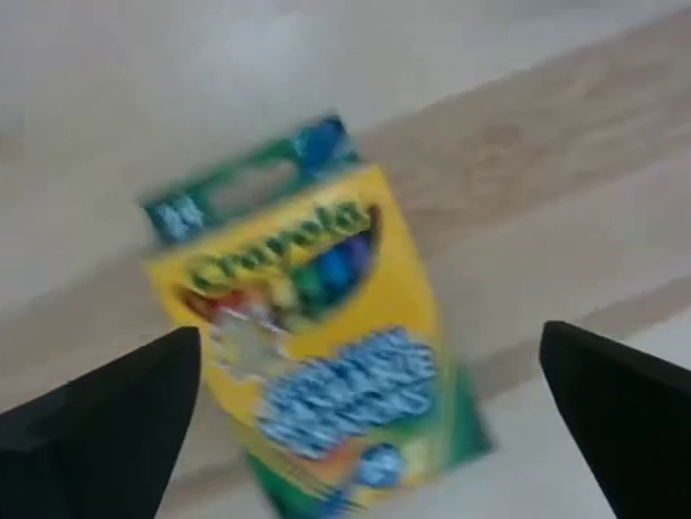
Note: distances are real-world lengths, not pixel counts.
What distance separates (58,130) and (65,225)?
1.27 inches

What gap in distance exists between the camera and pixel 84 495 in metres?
0.063

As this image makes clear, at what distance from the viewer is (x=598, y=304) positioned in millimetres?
180

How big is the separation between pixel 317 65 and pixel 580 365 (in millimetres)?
121

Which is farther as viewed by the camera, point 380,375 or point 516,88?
point 516,88

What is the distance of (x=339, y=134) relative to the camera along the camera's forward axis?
0.161 metres

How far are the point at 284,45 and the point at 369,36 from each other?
0.094ft

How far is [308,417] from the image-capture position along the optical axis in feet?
0.465

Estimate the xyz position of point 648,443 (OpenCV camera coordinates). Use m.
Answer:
(0.050, 0.030, 0.077)

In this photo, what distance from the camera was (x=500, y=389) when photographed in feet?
0.601

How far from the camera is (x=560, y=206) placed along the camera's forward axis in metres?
0.172

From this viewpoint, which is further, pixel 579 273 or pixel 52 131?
pixel 579 273

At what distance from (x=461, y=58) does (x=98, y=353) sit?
16.6cm

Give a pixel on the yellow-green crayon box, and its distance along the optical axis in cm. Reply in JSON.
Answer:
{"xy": [317, 317], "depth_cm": 13.8}

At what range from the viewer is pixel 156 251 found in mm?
163

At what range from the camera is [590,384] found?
9.1cm

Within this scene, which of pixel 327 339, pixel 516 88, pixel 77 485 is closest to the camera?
pixel 77 485

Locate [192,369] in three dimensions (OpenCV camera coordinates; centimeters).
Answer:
(-3.3, 2.4, 10.0)
